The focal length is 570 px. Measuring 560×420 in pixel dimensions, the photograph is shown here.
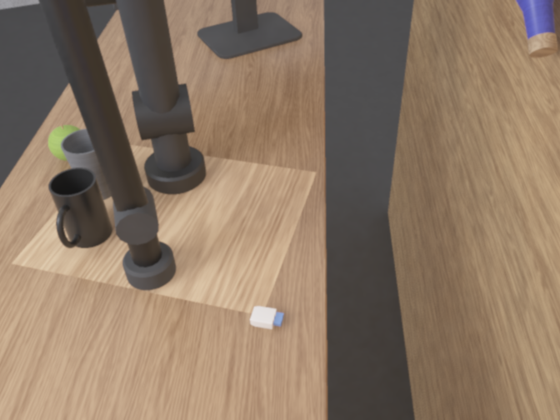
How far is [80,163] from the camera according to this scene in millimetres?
871

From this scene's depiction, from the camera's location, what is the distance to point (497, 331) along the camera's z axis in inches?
34.42

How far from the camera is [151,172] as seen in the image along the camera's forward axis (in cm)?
92.8

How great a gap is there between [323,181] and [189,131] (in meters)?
0.237

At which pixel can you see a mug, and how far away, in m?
(79, 208), 0.803 m

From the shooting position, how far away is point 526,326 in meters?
0.757

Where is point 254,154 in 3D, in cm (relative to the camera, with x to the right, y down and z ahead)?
(-4.6, -9.9, 101.4)

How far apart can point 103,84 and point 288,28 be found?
33.93 inches

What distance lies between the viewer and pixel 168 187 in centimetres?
92.3

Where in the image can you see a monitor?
[247, 32]

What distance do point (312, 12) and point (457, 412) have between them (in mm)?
1013

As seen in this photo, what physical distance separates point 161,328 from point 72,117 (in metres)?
0.578

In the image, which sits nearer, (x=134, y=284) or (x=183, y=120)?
(x=134, y=284)

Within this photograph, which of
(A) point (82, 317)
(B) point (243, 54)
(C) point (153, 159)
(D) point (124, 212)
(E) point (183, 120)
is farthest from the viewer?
(B) point (243, 54)

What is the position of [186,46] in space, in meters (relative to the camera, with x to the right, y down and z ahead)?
(-0.222, -0.388, 1.344)

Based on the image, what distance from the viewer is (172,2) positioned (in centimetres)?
154.6

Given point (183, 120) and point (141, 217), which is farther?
point (183, 120)

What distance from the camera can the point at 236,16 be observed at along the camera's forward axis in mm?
1332

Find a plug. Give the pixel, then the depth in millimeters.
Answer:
(266,317), 729 millimeters

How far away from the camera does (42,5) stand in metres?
0.531
